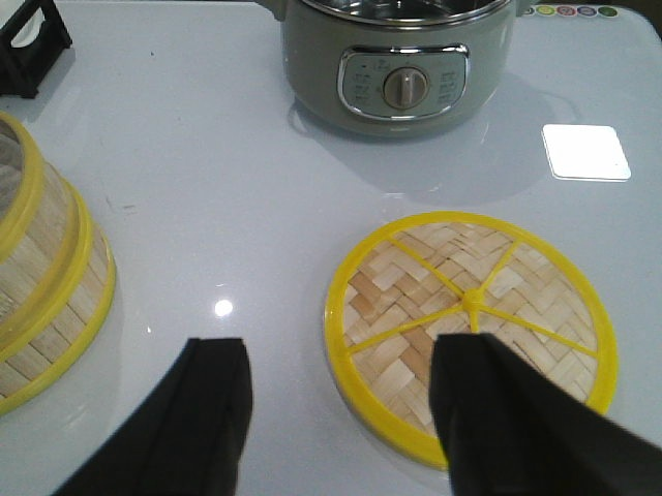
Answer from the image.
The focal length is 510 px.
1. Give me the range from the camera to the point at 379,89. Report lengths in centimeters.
47.4 centimeters.
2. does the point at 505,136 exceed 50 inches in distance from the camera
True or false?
False.
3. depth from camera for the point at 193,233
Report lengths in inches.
18.9 inches.
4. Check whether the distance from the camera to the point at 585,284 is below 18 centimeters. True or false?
False.
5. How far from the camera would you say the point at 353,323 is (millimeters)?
395 millimeters.
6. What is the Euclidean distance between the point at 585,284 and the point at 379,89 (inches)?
9.7 inches.
